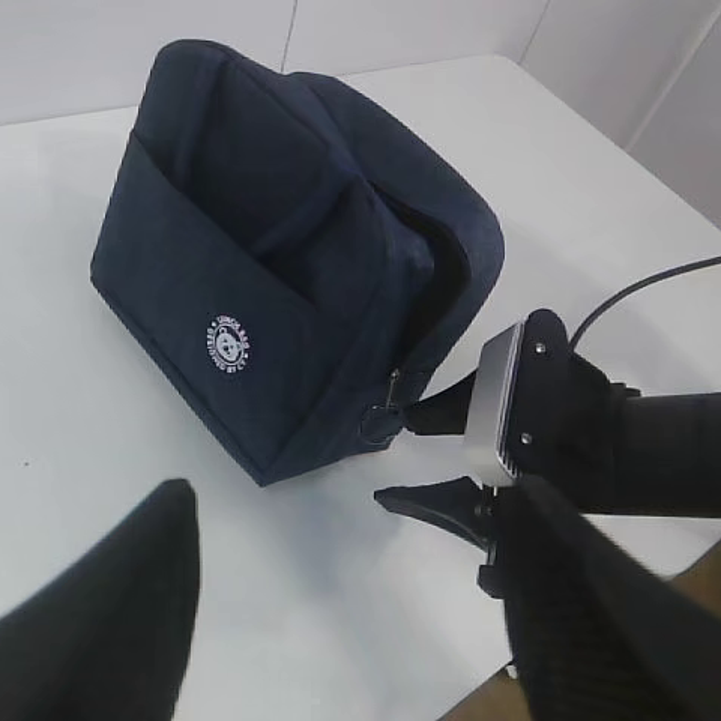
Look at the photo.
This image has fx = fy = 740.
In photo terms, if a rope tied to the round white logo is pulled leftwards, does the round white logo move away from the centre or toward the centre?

away from the centre

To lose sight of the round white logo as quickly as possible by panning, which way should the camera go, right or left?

right

